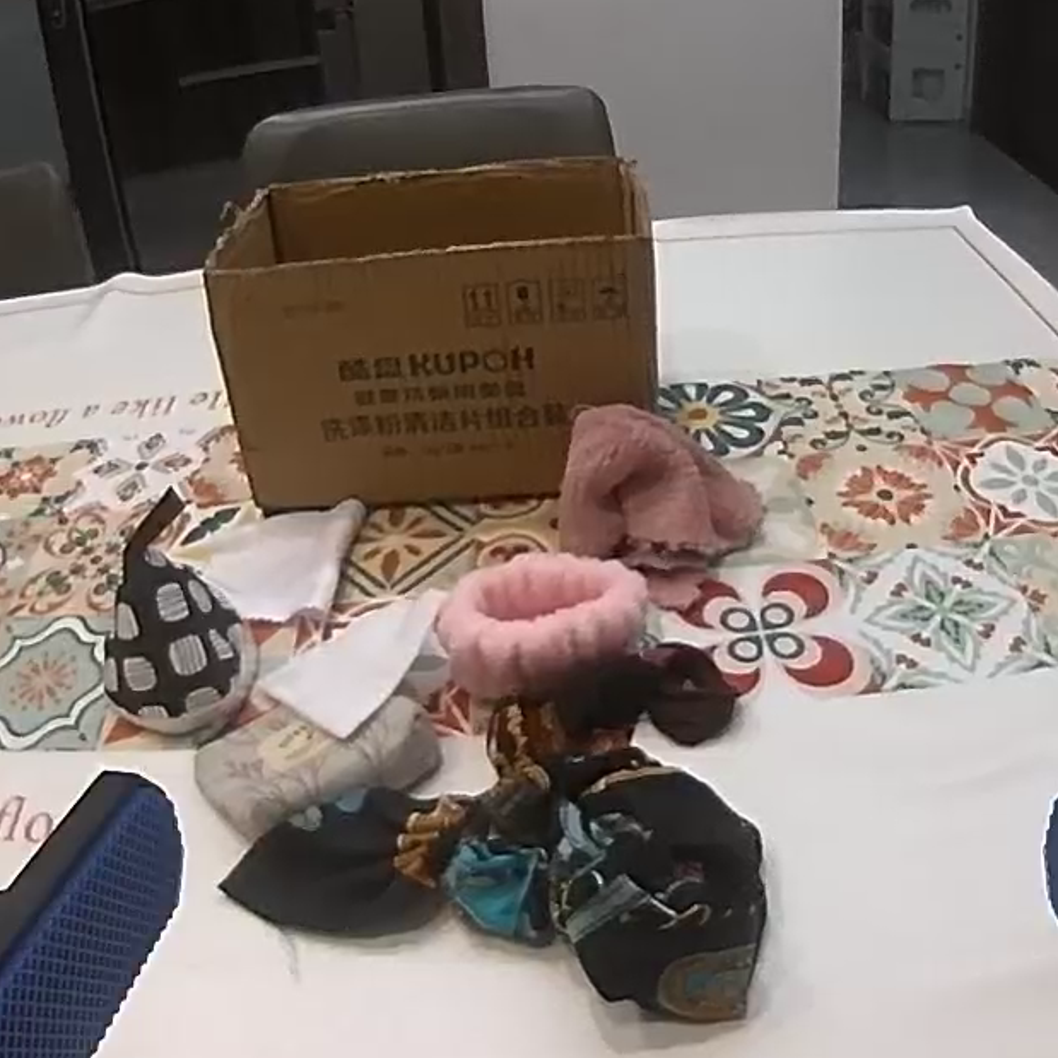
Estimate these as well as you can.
Prompt: In a horizontally flipped copy of this photo, which side of the pink fuzzy headband would the grey pouch near x=313, y=761 be on: left or right?
Response: right

Prompt: If a laser pointer's dot moved from the black-and-white patterned pouch near x=175, y=641 to the pink fuzzy headband on a screen displaying this picture, would it travel right or left?
Response: right

Prompt: Suppose a robot drags the black-and-white patterned pouch near x=175, y=641 a little to the right. Relative to the image, is that toward the centre or away from the centre?
Response: toward the centre

